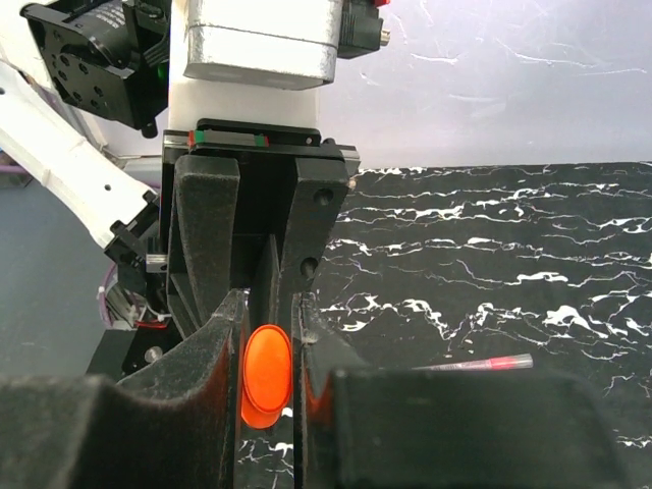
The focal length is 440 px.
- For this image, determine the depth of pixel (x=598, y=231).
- Approx. 527mm.
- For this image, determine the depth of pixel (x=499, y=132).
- Approx. 661mm.
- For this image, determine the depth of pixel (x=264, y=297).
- Approx. 183mm.
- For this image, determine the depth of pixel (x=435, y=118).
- Approx. 655mm.
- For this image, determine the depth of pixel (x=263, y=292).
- Approx. 184mm.
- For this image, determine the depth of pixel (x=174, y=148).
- Approx. 144mm.
